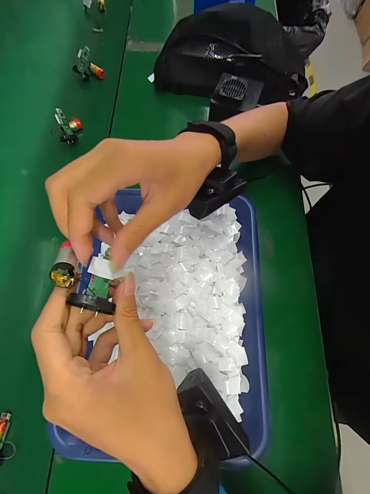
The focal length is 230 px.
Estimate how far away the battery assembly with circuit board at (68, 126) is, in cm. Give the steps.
Endpoints: (60, 108), (68, 144)
Physical size ≈ 6.6 cm
Apparent size = √((68 − 60)² + (144 − 108)²) = 37 px
Distance = focal length × physical size ÷ apparent size = 230 × 6.6 ÷ 37 = 41.0 cm
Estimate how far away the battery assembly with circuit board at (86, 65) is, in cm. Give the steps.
Endpoints: (80, 48), (101, 80)
Physical size ≈ 7.7 cm
Apparent size = √((101 − 80)² + (80 − 48)²) = 38 px
Distance = focal length × physical size ÷ apparent size = 230 × 7.7 ÷ 38 = 46.6 cm
